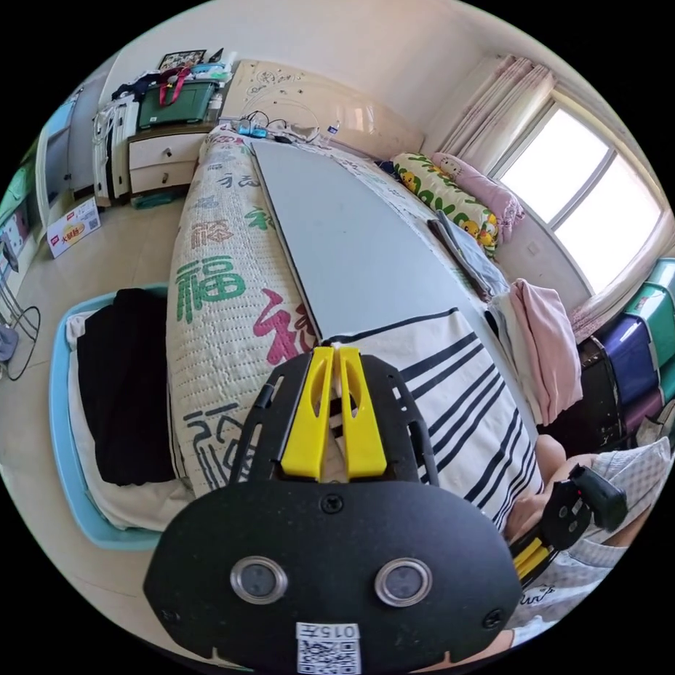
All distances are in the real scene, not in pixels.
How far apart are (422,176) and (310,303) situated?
2010mm

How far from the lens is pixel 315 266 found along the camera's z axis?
355 millimetres

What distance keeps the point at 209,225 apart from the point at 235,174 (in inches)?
14.62

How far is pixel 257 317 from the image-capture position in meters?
0.27

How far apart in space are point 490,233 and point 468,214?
334mm

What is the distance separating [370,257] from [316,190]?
372mm

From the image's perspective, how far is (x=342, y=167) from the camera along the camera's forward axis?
3.354ft

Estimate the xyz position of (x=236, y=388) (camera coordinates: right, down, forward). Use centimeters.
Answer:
(-11.5, 5.7, 21.2)

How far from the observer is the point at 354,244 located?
461 millimetres

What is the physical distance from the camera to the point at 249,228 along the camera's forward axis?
38.5cm

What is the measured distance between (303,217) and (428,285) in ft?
1.19

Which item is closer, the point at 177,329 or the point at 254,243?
the point at 177,329

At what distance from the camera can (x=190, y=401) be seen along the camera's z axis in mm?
195

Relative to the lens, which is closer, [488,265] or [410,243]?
[410,243]

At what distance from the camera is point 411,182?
1.52 metres

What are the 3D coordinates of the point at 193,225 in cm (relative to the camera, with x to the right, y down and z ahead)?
(-32.1, -25.2, 34.9)

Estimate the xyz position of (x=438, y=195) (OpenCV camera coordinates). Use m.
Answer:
(0.847, -1.214, 1.363)

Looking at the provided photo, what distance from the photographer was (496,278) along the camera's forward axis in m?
0.80

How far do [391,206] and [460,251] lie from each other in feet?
1.27

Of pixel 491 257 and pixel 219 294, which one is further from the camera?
pixel 491 257

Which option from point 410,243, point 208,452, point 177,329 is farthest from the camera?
point 410,243

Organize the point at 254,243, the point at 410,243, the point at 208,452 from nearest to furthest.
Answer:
the point at 208,452, the point at 254,243, the point at 410,243

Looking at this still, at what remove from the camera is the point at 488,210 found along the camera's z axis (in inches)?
48.23
